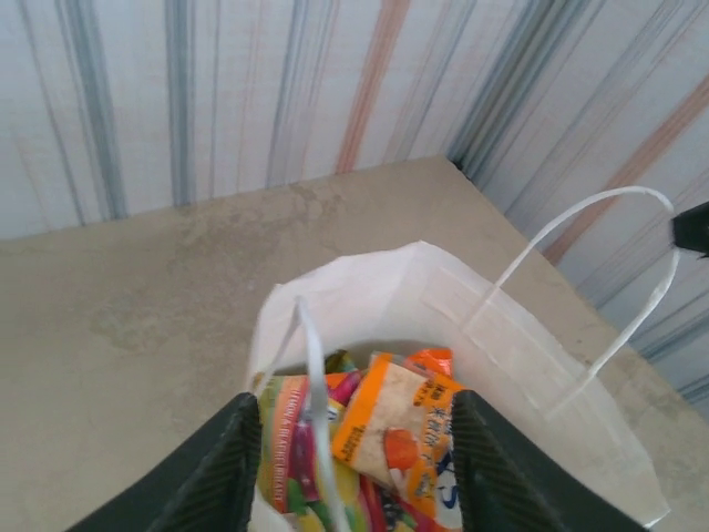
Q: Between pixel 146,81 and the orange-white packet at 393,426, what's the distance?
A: Approx. 40.9 centimetres.
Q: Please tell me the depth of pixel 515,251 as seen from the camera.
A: Approx. 72.1 centimetres.
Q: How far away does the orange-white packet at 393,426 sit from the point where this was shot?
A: Approx. 28.9 centimetres.
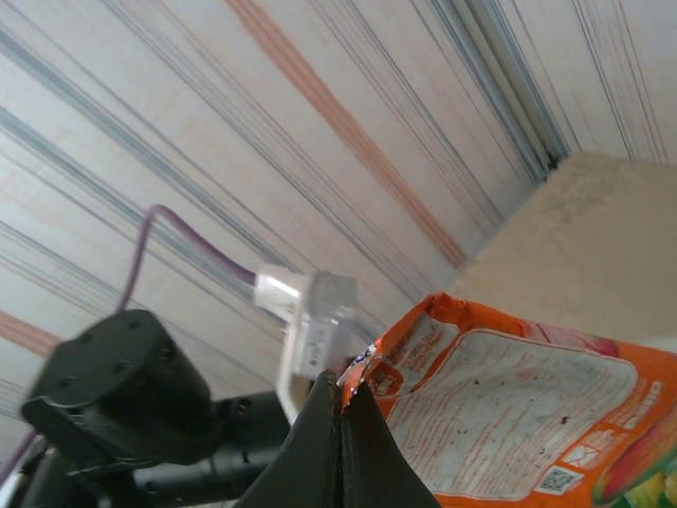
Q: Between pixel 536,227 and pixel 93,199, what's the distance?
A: Approx. 67.0 centimetres.
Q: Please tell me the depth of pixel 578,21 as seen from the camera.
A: Approx. 52.6 centimetres.
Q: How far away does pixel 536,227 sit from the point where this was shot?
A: Approx. 69.2 centimetres.
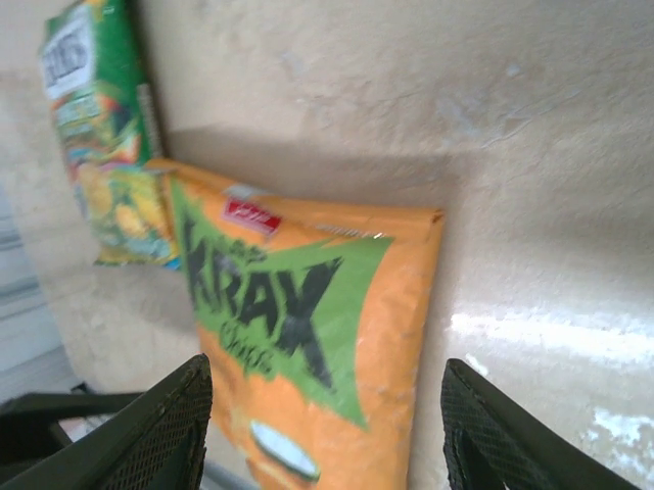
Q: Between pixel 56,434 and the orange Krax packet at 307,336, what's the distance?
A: Approx. 14.8 centimetres.
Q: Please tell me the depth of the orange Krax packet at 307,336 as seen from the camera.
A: Approx. 15.1 centimetres.
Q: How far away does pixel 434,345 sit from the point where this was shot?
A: Approx. 15.2 centimetres.
